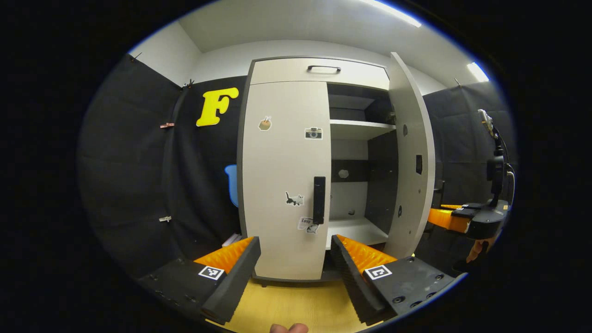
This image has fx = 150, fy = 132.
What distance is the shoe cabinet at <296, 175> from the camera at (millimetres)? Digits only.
408
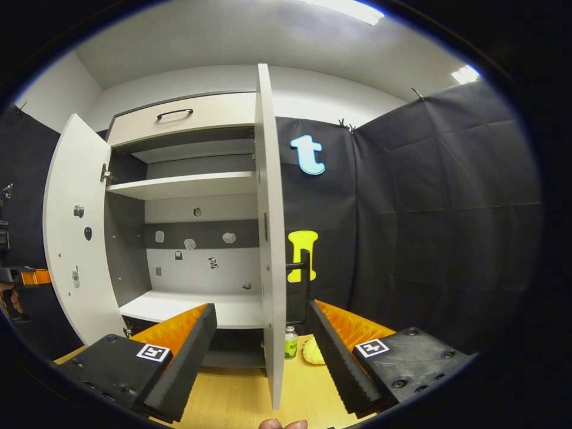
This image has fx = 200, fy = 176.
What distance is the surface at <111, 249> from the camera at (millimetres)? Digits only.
410
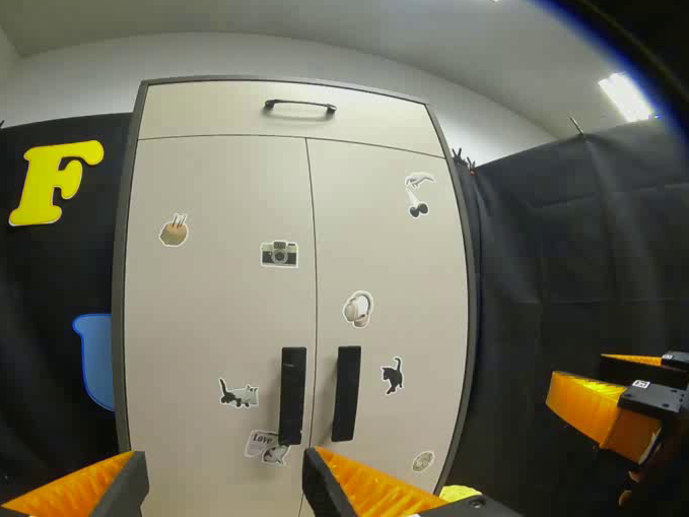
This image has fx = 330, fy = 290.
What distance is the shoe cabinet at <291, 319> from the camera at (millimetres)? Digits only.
411
